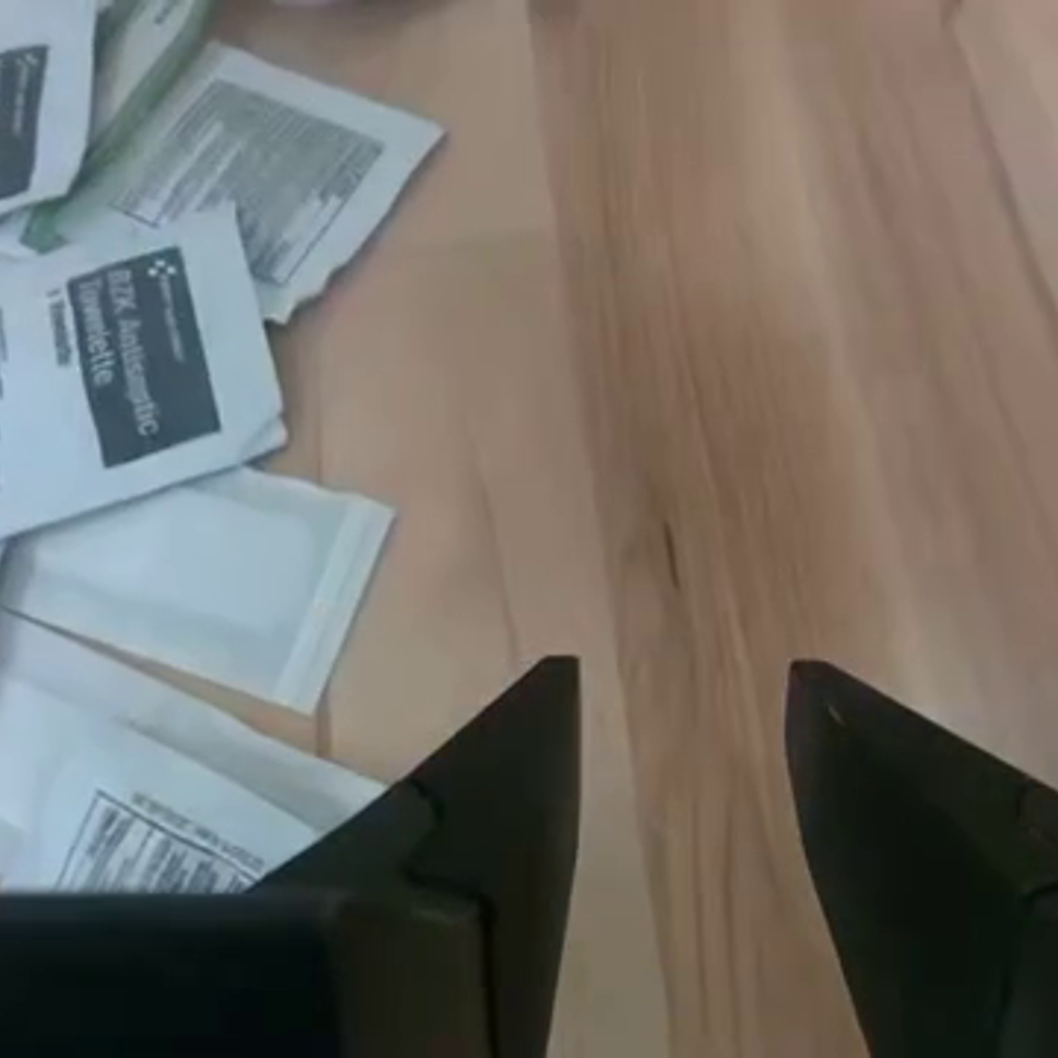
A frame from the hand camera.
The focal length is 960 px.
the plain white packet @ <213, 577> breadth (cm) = 3.0
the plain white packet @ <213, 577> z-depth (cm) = 14.8
